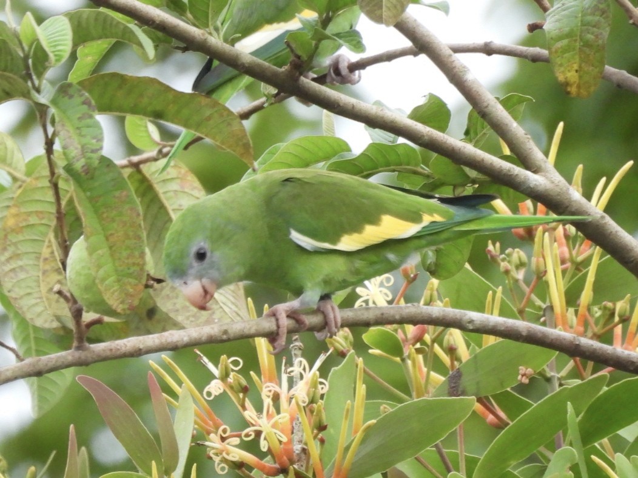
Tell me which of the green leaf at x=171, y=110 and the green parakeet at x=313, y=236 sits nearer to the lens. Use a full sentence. Out of the green leaf at x=171, y=110 and the green parakeet at x=313, y=236, closest to the camera is the green leaf.
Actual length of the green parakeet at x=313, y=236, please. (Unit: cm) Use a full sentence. The longest measurement of the green parakeet at x=313, y=236 is around 22.8 centimeters.
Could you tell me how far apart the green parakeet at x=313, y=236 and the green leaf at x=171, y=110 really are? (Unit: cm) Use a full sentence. The actual distance between the green parakeet at x=313, y=236 and the green leaf at x=171, y=110 is close to 15.4 centimeters.
